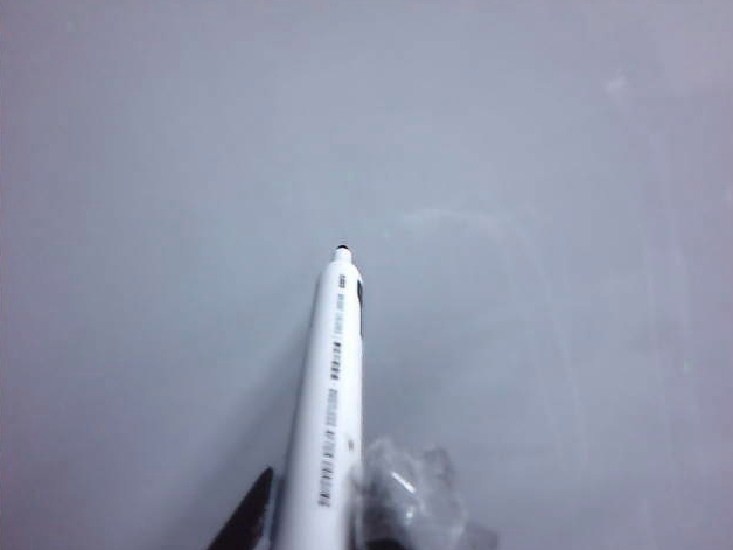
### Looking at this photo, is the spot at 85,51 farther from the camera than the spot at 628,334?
yes

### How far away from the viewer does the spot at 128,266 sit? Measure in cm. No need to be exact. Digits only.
24

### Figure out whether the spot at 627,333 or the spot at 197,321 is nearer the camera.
spot at 627,333

